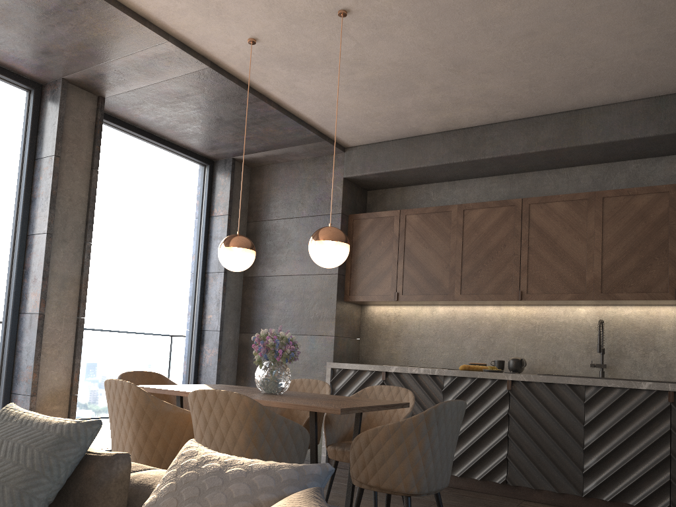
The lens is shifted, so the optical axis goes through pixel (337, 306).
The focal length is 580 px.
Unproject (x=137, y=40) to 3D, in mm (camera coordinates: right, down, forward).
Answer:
(-1318, -1752, 3835)

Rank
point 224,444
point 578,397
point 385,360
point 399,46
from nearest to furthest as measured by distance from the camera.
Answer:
point 224,444
point 399,46
point 578,397
point 385,360

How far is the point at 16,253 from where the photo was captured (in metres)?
4.41

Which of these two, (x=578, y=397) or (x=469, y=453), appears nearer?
(x=578, y=397)

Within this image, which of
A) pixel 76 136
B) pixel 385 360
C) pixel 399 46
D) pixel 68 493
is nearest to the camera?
pixel 68 493

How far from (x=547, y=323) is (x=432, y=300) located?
3.27ft

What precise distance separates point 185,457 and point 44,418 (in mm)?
565

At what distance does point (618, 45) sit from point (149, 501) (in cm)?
378

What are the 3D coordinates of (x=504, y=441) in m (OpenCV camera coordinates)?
(1.30, 1.05, 4.55)

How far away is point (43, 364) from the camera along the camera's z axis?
434 cm

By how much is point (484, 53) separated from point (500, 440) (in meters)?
2.82

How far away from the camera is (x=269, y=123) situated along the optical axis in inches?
200

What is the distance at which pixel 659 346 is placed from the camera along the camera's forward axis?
4560mm

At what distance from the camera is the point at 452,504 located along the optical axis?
418 cm

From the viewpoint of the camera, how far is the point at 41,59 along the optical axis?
164 inches

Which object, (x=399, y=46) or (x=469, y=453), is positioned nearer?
(x=399, y=46)

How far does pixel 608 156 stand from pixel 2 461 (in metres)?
4.72

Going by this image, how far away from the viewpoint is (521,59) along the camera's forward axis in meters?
3.89

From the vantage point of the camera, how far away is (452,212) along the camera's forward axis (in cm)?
521

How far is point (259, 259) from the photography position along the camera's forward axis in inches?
242

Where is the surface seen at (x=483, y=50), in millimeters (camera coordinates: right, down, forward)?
(952, -1677, 3813)

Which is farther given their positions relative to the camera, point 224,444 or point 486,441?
point 486,441

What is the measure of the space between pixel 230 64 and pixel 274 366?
2273 millimetres
